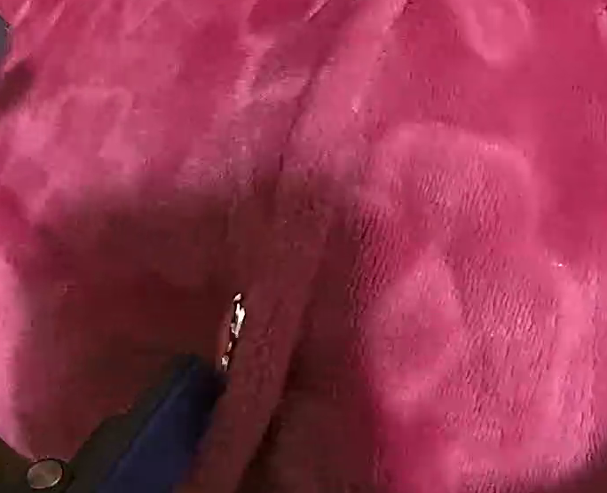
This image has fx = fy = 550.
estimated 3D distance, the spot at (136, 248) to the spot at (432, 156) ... 3.2 inches
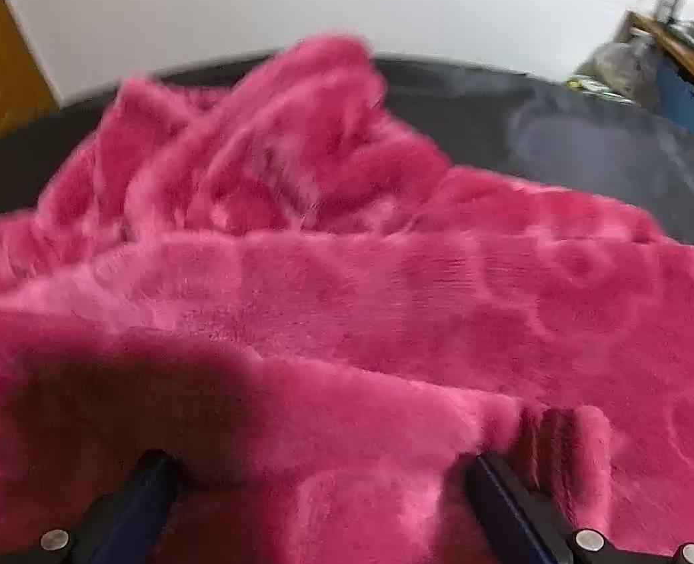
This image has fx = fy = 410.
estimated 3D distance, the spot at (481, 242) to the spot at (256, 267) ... 2.8 inches
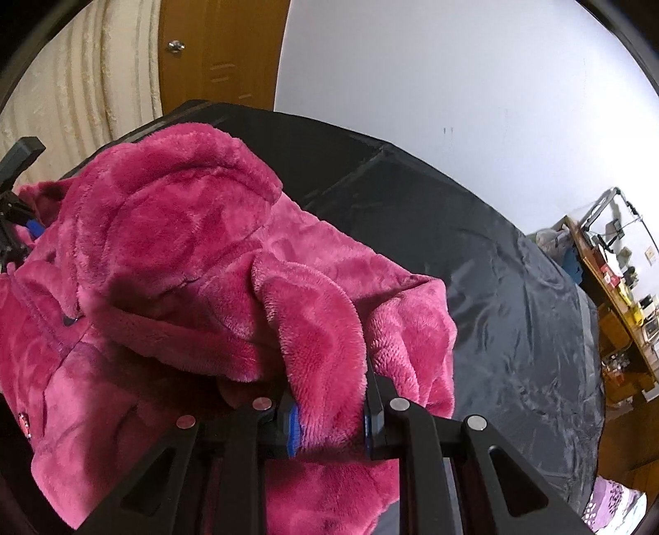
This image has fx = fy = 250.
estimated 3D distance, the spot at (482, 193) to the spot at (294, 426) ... 65.8 inches
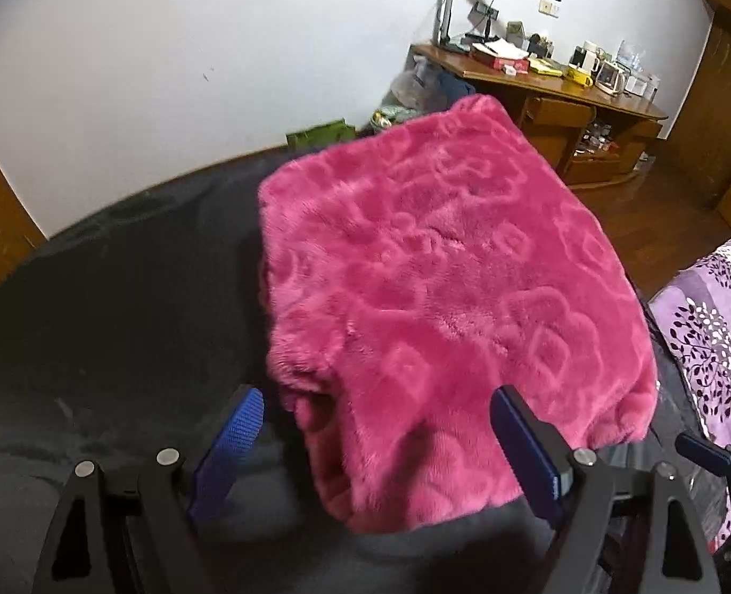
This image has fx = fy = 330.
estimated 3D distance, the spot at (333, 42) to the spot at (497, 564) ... 62.5 inches
